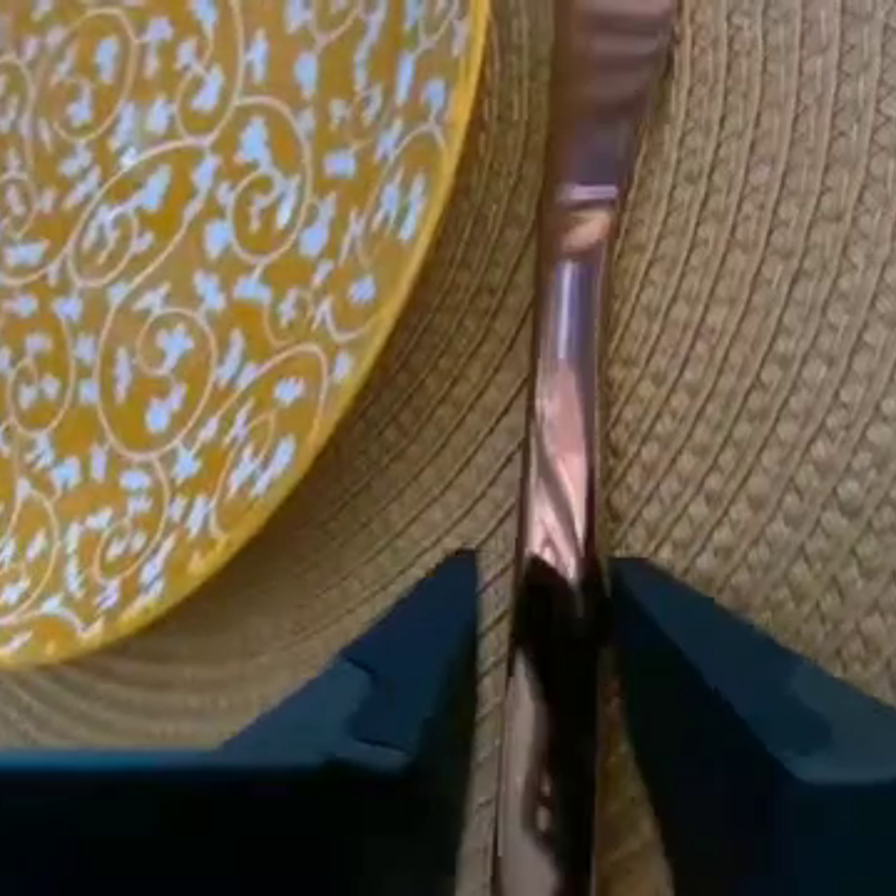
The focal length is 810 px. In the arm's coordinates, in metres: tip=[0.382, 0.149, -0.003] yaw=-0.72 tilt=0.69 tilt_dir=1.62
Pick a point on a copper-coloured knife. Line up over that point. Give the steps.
Copper-coloured knife: pixel (568, 424)
Spot straight below the gripper: (552, 587)
Offset right in the image: about 0.005 m
Offset up in the image: about 0.022 m
Image right, in the arm's axes = (cos(yaw), sin(yaw)) = (cos(-0.72), sin(-0.72)) = (0.752, -0.659)
Image up, in the arm's axes = (-sin(yaw), cos(yaw)) = (0.659, 0.752)
Move = offset right * image right + offset up * image up = 0.005 * (0.752, -0.659) + 0.022 * (0.659, 0.752) = (0.018, 0.013) m
New position = tip + move = (0.382, 0.149) + (0.018, 0.013) = (0.400, 0.162) m
Distance to move = sqrt(0.018^2 + 0.013^2) = 0.022 m
Lined up before the move (within 0.02 m)? 0.022 >= 0.02, so no
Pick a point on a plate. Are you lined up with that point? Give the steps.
Plate: pixel (105, 277)
Spot straight below the gripper: (552, 587)
Offset right in the image: about -0.097 m
Offset up in the image: about 0.059 m
Image right, in the arm's axes = (cos(yaw), sin(yaw)) = (cos(-0.72), sin(-0.72)) = (0.752, -0.659)
Image up, in the arm's axes = (-sin(yaw), cos(yaw)) = (0.659, 0.752)
Move = offset right * image right + offset up * image up = -0.097 * (0.752, -0.659) + 0.059 * (0.659, 0.752) = (-0.034, 0.108) m
New position = tip + move = (0.382, 0.149) + (-0.034, 0.108) = (0.348, 0.257) m
Distance to move = sqrt((-0.034)^2 + 0.108^2) = 0.113 m
Lined up (within 0.02 m)? 0.113 >= 0.02, so no
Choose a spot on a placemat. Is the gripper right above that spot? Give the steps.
Placemat: pixel (874, 374)
Spot straight below the gripper: (552, 587)
Offset right in the image: about 0.041 m
Offset up in the image: about 0.026 m
Image right, in the arm's axes = (cos(yaw), sin(yaw)) = (cos(-0.72), sin(-0.72)) = (0.752, -0.659)
Image up, in the arm's axes = (-sin(yaw), cos(yaw)) = (0.659, 0.752)
Move = offset right * image right + offset up * image up = 0.041 * (0.752, -0.659) + 0.026 * (0.659, 0.752) = (0.048, -0.007) m
New position = tip + move = (0.382, 0.149) + (0.048, -0.007) = (0.430, 0.142) m
Distance to move = sqrt(0.048^2 + (-0.007)^2) = 0.049 m
Lined up (within 0.02 m)? 0.049 >= 0.02, so no
